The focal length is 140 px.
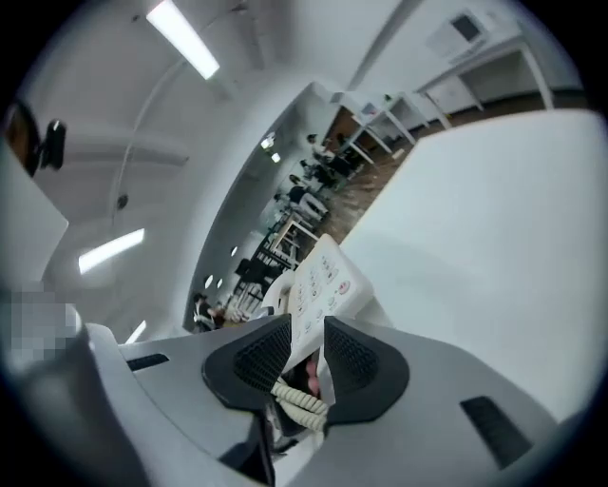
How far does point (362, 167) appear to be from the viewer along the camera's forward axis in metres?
3.040

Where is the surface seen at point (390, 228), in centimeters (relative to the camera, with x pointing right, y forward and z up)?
(15.2, 23.1, 2.9)

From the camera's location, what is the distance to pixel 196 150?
7.017 feet

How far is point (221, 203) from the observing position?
256.5 centimetres

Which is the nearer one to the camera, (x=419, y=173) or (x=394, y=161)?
(x=419, y=173)

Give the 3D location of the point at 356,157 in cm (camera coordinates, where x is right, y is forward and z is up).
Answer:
(140.8, 344.0, 240.0)

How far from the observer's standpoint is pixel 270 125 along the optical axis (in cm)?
209.1

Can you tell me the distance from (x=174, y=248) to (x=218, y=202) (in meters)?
1.790

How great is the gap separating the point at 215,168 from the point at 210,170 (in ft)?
0.370

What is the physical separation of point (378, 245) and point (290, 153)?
5067mm

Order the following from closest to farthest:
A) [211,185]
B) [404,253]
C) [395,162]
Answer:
[404,253]
[395,162]
[211,185]

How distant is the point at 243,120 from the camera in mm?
2019

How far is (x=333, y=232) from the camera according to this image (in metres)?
2.425

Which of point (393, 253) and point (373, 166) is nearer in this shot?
point (393, 253)

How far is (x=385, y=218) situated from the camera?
258 mm

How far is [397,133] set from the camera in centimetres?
192.4

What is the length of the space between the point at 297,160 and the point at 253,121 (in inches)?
95.62
